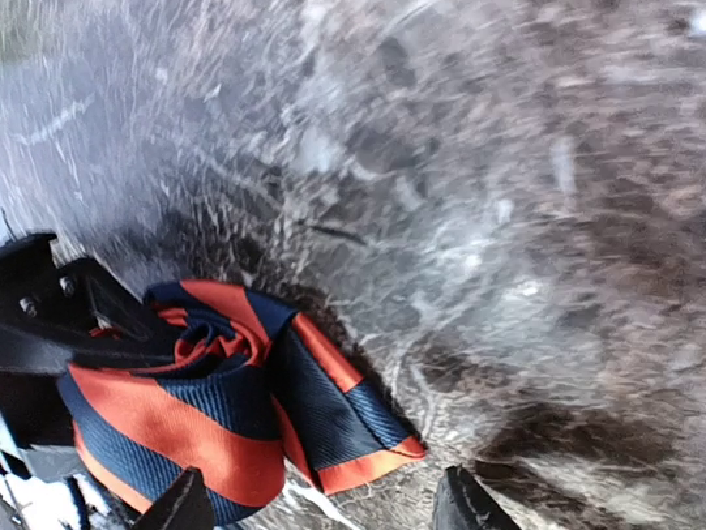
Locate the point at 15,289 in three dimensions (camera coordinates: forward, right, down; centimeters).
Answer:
(13.4, -12.6, 0.9)

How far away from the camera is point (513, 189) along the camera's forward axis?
0.229 feet

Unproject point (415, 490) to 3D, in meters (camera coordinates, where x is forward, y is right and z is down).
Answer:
(0.116, 0.019, 0.064)

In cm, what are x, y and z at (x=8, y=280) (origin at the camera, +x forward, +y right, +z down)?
(14.7, -14.2, 0.6)

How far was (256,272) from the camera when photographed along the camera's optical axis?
126 mm

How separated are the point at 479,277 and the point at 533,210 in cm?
1.7

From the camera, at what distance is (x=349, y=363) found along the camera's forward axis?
113 mm

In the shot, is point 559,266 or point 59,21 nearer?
point 559,266

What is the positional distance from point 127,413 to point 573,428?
10.8cm

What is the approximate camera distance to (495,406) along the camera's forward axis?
8.8cm

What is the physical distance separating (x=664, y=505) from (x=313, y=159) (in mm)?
106

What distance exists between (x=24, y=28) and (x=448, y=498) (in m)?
0.35

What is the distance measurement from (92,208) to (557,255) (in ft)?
0.75

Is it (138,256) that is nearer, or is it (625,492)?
(625,492)

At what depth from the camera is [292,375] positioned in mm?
120

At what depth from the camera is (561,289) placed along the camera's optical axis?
70 mm

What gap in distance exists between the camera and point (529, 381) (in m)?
0.08

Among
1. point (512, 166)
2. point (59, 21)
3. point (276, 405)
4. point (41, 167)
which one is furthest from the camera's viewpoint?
point (41, 167)

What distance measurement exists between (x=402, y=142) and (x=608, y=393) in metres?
0.06

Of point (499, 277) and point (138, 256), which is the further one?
point (138, 256)

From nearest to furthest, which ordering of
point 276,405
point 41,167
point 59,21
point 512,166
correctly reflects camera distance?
1. point 512,166
2. point 276,405
3. point 59,21
4. point 41,167

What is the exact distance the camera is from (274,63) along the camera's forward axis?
9.3 cm

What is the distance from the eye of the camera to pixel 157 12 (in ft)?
0.38
